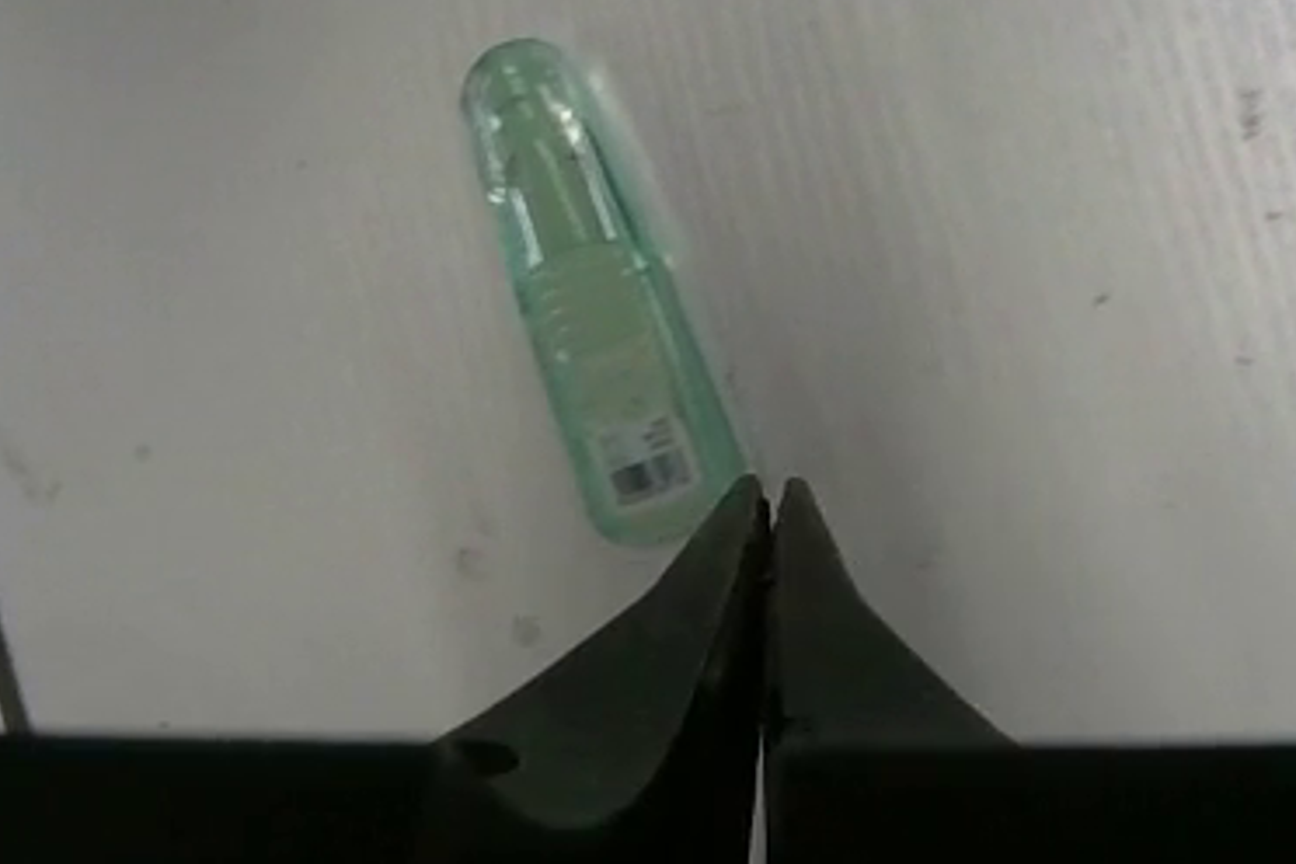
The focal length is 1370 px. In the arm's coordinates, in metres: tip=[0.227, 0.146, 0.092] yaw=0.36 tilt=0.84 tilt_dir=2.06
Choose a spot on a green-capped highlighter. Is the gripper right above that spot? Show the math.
Green-capped highlighter: pixel (635, 402)
Where the gripper would land: (861, 434)
Error right in the picture ~ -0.035 m
Error up in the picture ~ 0.006 m
Picture right, in the arm's axes = (cos(yaw), sin(yaw)) = (cos(0.36), sin(0.36)) = (0.936, 0.352)
Picture up, in the arm's axes = (-sin(yaw), cos(yaw)) = (-0.352, 0.936)
Move = error right * picture right + error up * picture up = -0.035 * (0.936, 0.352) + 0.006 * (-0.352, 0.936) = (-0.035, -0.007) m
Goal = tip + move = (0.227, 0.146) + (-0.035, -0.007) = (0.192, 0.139) m
Distance to move = sqrt((-0.035)**2 + (-0.007)**2) = 0.036 m
Lined up (within 0.02 m)? 0.036 >= 0.02, so no
